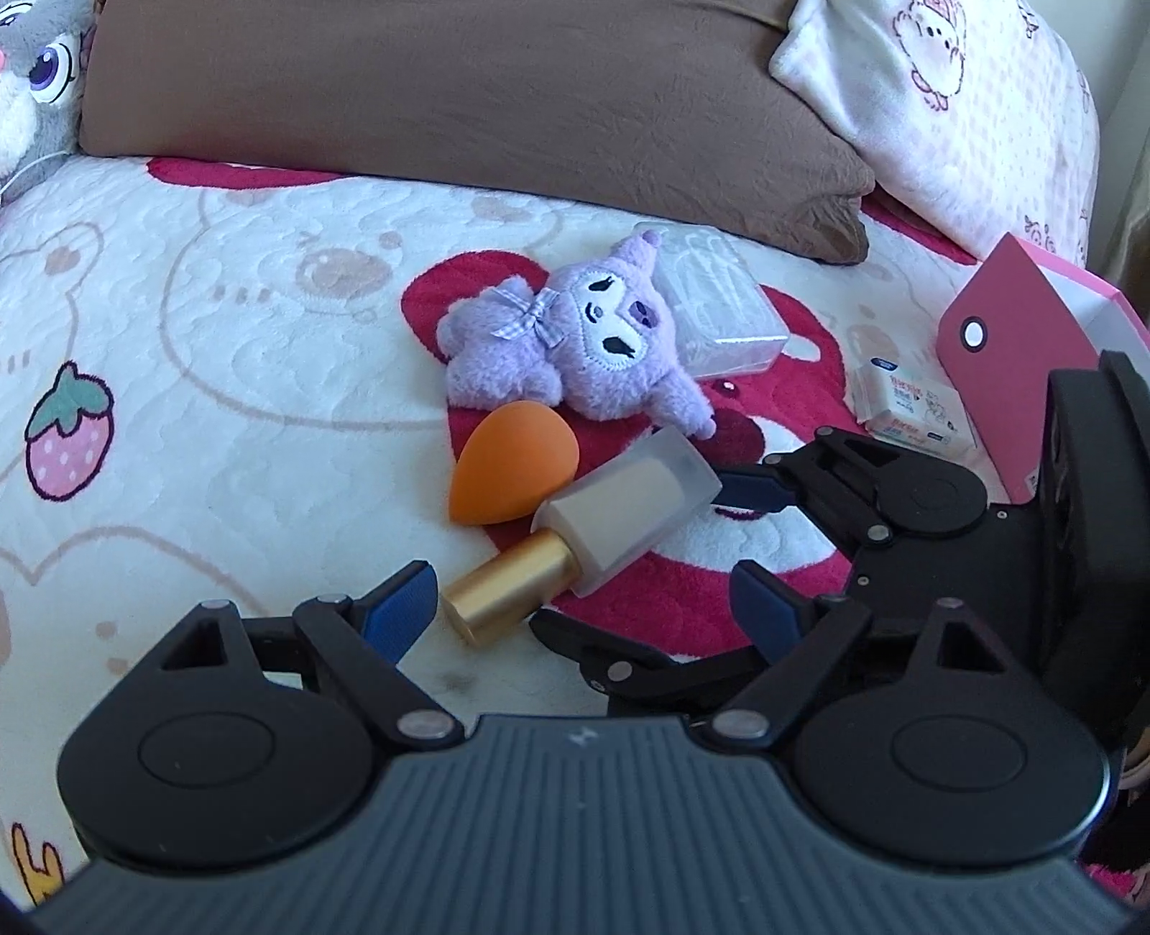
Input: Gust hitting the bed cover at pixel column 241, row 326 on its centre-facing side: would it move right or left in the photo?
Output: Left.
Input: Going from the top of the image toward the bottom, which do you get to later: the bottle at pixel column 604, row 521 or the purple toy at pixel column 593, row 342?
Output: The bottle.
